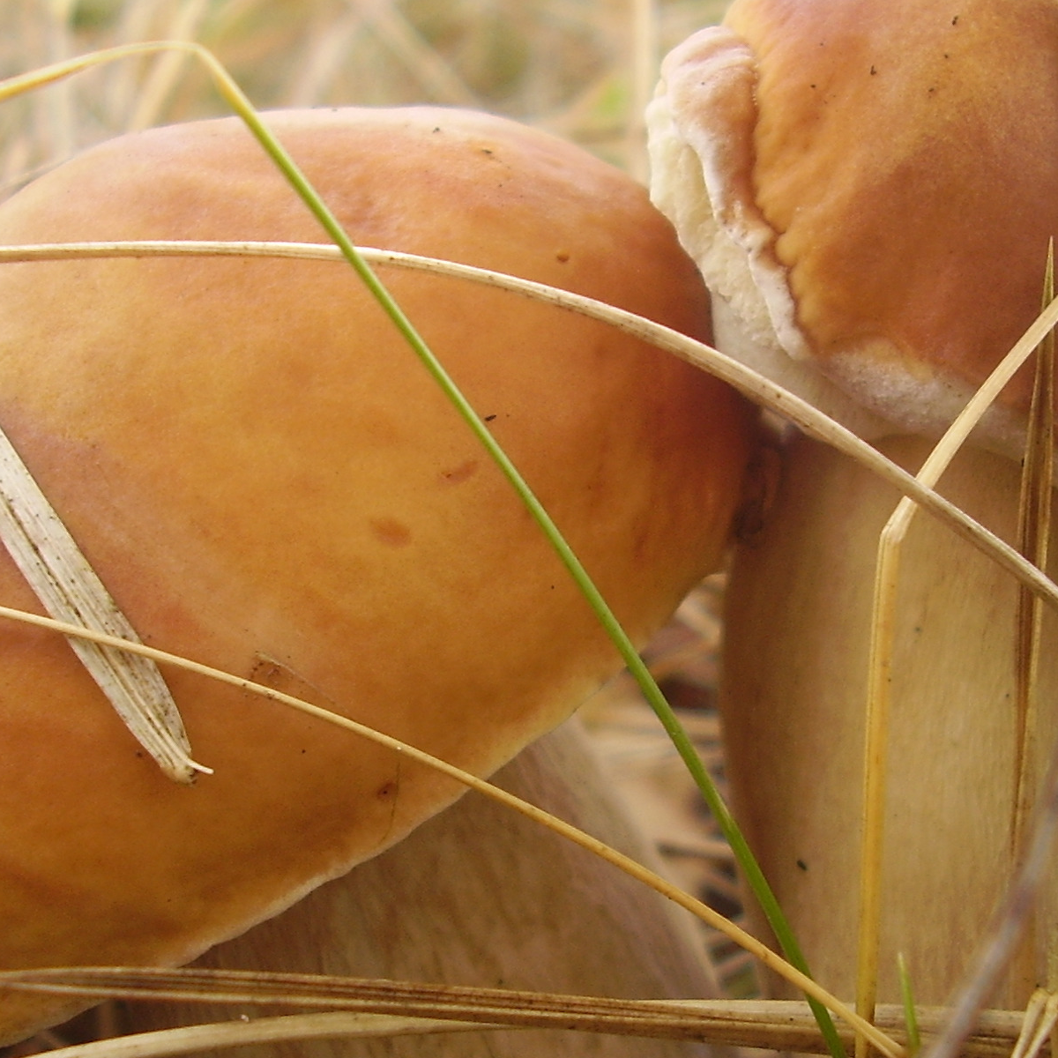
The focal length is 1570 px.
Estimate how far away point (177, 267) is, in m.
0.12
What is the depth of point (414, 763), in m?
0.11
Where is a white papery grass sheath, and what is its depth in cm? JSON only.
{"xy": [35, 534], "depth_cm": 11.0}
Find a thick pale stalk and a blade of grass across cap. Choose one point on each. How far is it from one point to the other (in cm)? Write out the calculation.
Thick pale stalk: at (925, 734), depth ≈ 13.0 cm
Blade of grass across cap: at (559, 547), depth ≈ 10.7 cm
Offset in the image plane ≈ 3.4 cm
Depth offset = 13.0 - 10.7 = 2.3 cm
Straight-line distance = sqrt(offset in the image plane^2 + depth offset^2) = sqrt(3.4^2 + 2.3^2) = 4.1 cm
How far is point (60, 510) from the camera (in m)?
0.11
